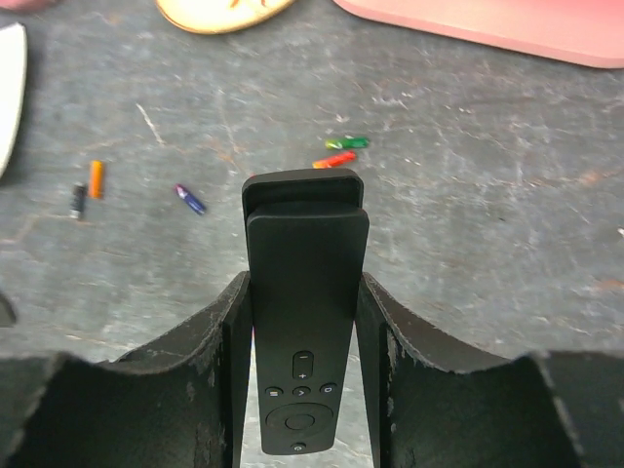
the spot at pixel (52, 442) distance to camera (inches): 1.4
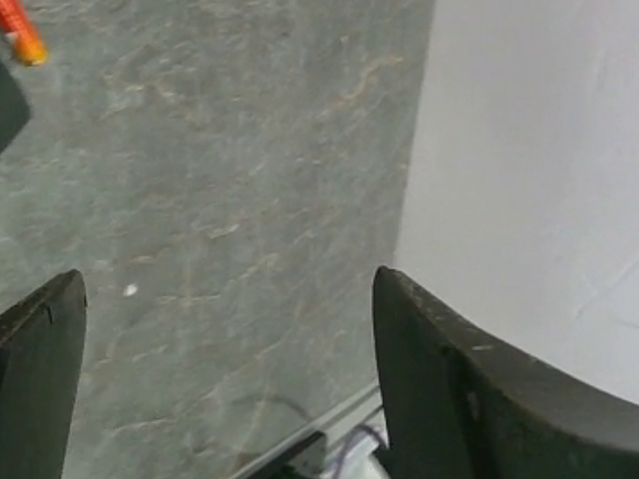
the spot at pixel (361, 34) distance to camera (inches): 22.8
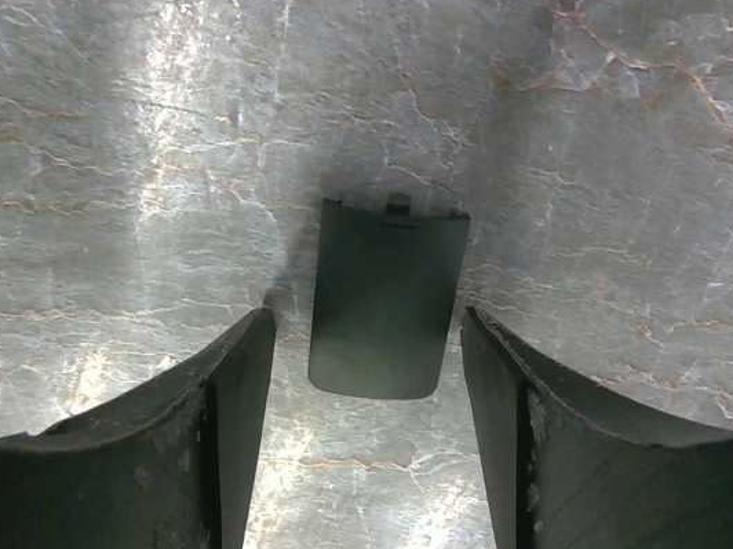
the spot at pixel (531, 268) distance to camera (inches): 5.8
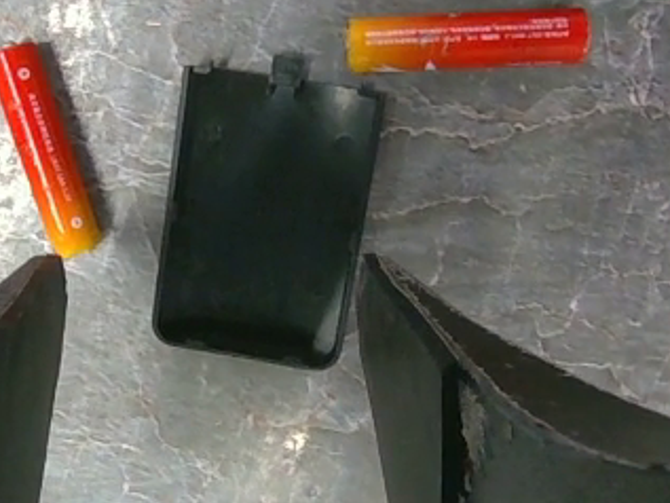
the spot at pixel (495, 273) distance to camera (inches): 6.7
